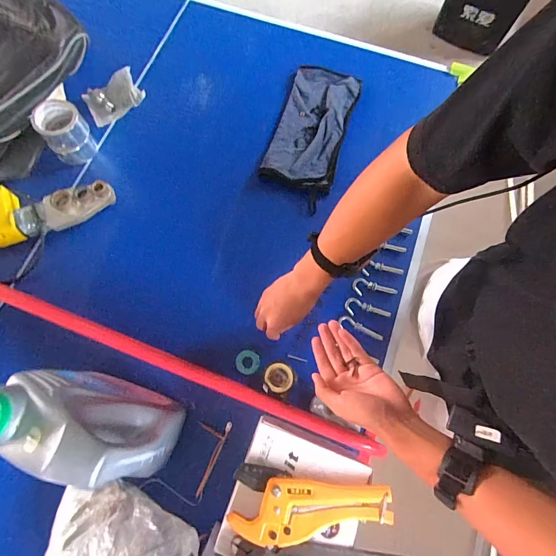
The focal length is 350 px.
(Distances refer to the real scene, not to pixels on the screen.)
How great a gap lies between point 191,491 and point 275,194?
58.1cm

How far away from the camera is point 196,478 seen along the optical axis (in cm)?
59.4

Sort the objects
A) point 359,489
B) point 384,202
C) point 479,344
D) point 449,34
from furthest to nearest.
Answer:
point 449,34, point 359,489, point 479,344, point 384,202

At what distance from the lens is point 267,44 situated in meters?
0.850

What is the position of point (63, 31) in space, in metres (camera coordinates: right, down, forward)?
(-0.488, -0.562, 0.795)

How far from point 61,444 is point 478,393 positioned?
0.473 metres

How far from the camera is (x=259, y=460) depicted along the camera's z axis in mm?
503

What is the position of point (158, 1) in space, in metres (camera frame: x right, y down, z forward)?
(-0.322, -0.748, 0.943)

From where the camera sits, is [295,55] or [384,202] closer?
[384,202]

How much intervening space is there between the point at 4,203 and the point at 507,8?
1971mm

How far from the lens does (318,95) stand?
81.1 cm

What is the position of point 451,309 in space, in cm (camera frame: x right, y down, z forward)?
(26.9, 4.9, 54.3)

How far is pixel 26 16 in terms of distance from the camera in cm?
81.0

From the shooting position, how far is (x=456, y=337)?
0.499 meters

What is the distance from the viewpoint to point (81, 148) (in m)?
0.755

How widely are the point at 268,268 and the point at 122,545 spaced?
554 mm

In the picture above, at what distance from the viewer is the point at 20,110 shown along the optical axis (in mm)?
686

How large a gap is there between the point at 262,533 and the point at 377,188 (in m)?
0.446

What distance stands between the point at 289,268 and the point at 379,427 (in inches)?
18.20

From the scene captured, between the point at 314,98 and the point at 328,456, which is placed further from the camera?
the point at 314,98

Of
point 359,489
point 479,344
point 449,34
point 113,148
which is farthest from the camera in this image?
point 449,34

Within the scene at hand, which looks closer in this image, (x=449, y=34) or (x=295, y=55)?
(x=295, y=55)

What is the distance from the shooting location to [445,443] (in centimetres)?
40.3
